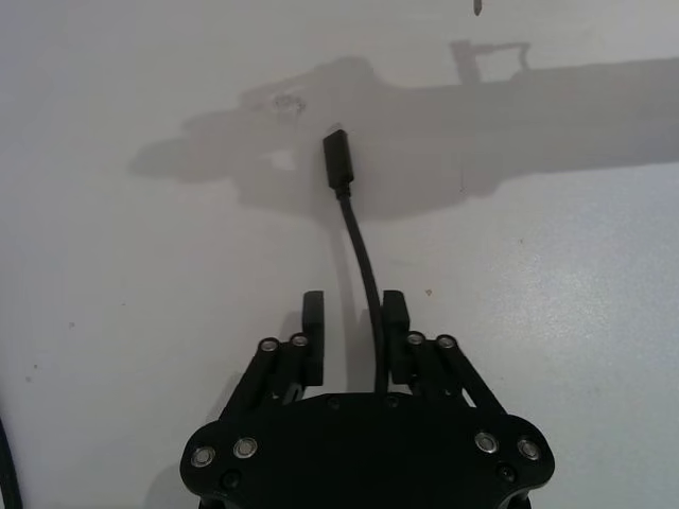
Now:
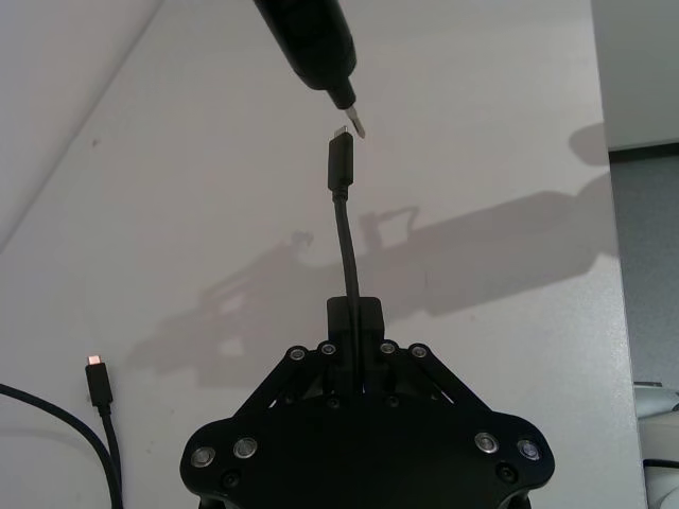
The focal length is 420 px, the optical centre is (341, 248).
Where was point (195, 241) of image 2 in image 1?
[128, 95]
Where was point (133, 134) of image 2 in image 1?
out of view
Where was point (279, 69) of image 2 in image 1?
out of view
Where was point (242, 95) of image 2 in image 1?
out of view
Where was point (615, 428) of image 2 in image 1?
[661, 394]
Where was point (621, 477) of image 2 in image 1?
[664, 452]
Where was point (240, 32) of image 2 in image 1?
out of view
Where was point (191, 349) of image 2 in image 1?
[112, 241]
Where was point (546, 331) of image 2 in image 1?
[588, 272]
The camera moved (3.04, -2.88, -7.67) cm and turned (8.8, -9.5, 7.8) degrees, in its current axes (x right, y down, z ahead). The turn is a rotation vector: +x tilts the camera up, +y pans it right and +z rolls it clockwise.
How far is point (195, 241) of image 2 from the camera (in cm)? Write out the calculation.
In image 1: (128, 95)
Lens distortion: small
With the camera's turn undone = (128, 95) rotated by (-8.8, 9.5, -7.8) degrees = (203, 195)
Shift in y = 195 - 241 = -46 px
Pixels from centre = 195 - 248 = -53 px
Depth = (focal length * move down - pixels from centre * move ahead) / shift = (420 * (-2.88) - (-53) * (-7.67)) / (-46) = (-1209.6 - 406.51) / (-46) = -1616.11 / (-46) = 35.1 cm
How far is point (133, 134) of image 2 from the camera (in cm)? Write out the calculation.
In image 1: out of view, so can't triangulate
Depth ~ 44.5 cm
